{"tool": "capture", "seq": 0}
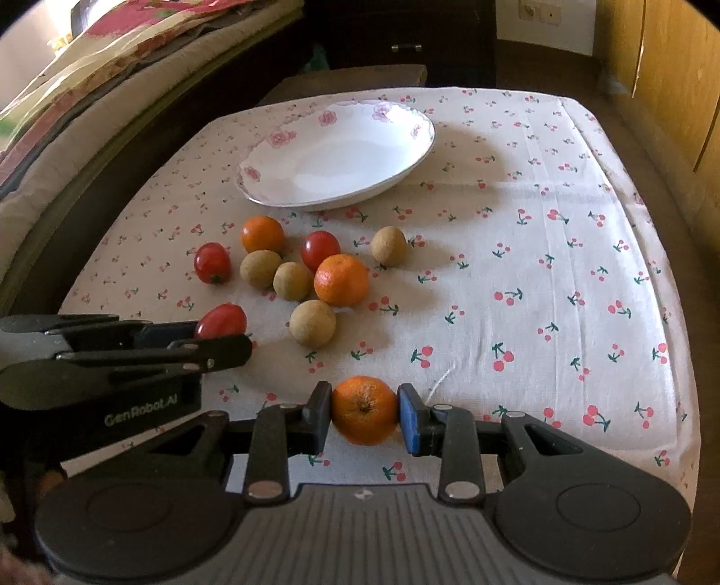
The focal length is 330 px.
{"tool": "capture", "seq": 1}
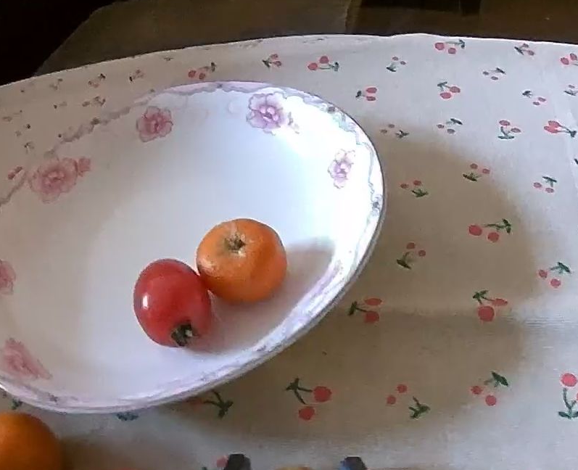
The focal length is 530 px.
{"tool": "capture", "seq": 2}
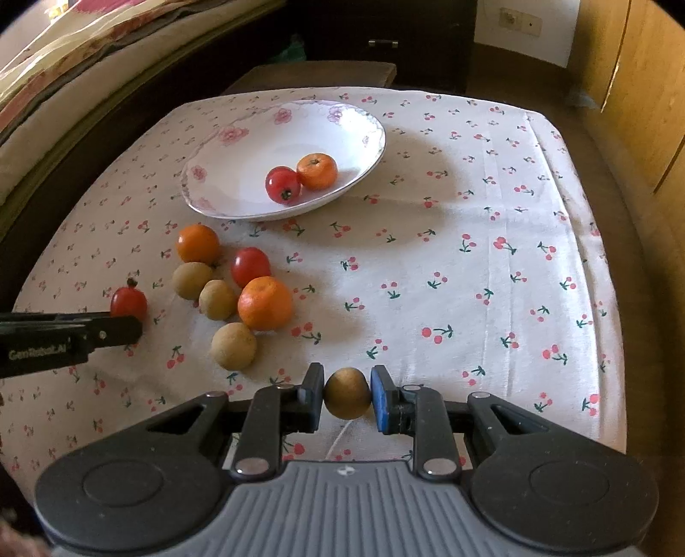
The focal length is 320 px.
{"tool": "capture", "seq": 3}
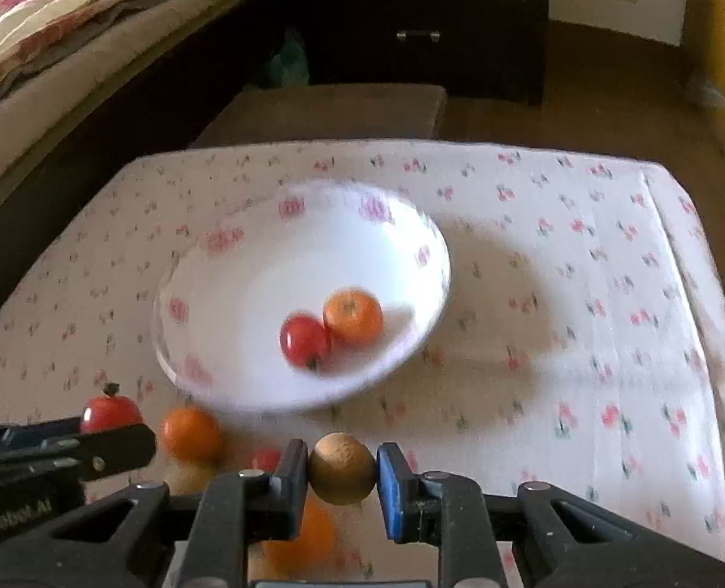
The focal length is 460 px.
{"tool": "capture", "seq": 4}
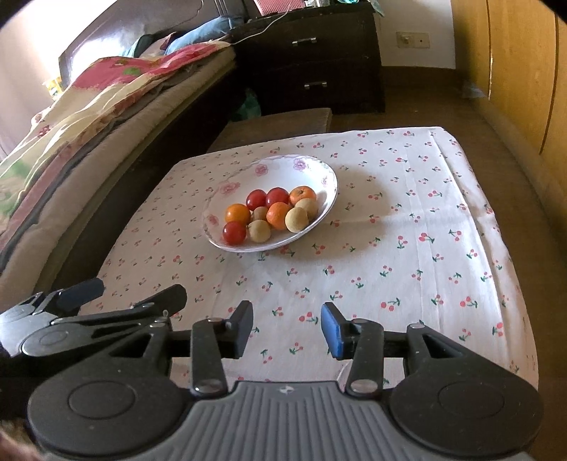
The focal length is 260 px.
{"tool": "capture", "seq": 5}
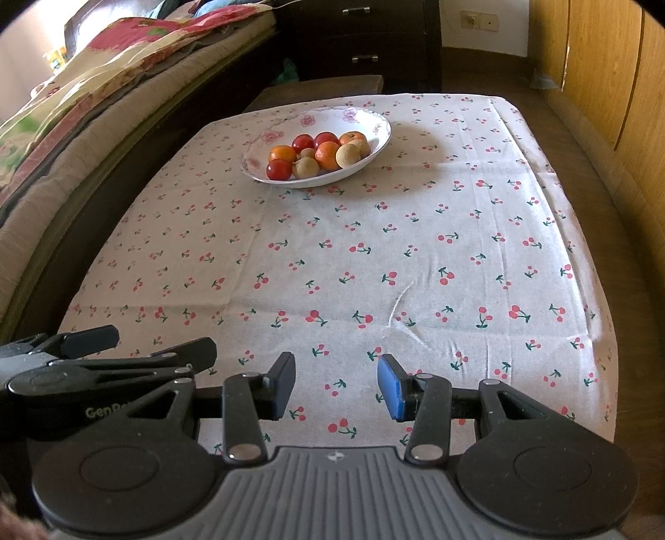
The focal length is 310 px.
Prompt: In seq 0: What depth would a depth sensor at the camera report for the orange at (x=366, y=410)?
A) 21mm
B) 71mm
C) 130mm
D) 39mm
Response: C)

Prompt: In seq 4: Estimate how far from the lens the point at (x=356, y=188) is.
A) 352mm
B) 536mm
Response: A)

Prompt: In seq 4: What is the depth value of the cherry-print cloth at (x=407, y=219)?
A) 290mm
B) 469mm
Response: A)

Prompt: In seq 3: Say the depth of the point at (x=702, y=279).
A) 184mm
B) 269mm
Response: B)

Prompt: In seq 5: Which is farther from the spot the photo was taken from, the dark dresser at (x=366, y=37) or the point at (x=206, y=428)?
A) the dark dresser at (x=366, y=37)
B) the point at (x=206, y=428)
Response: A)

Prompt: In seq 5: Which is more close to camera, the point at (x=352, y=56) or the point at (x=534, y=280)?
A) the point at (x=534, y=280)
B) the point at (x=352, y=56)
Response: A)

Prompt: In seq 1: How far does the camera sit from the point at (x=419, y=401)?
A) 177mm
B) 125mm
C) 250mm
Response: A)

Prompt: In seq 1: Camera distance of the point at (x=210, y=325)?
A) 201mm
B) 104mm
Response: A)

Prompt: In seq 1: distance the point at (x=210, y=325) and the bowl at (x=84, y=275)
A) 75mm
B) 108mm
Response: A)

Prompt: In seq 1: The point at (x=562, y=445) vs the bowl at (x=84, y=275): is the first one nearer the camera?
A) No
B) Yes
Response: B)

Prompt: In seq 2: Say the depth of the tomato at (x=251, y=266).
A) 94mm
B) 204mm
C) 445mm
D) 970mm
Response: B)

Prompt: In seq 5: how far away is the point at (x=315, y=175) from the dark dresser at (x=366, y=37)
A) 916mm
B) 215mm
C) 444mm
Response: A)

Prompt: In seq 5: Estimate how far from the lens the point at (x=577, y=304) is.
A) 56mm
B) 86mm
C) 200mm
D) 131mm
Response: C)

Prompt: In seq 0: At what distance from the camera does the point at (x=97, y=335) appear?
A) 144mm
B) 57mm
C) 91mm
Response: A)

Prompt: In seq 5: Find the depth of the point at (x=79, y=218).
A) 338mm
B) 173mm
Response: A)

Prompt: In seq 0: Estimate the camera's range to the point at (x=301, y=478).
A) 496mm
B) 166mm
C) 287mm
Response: B)

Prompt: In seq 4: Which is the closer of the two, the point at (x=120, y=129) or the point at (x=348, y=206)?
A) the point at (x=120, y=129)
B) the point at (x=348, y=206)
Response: B)

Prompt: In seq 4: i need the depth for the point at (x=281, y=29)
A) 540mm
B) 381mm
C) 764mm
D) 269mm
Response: C)

